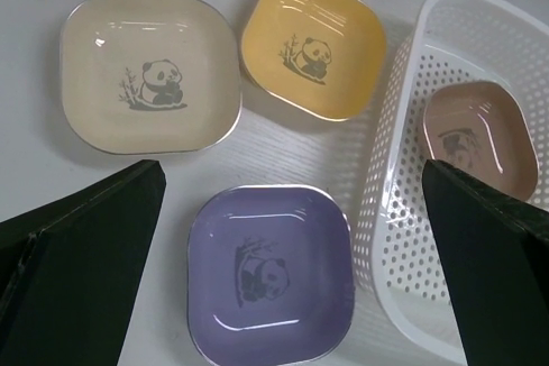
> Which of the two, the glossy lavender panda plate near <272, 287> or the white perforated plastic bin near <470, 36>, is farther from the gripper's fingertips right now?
The white perforated plastic bin
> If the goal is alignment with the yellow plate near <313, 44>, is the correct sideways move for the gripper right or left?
Right
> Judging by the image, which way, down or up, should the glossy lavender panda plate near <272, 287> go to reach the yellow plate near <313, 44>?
Up
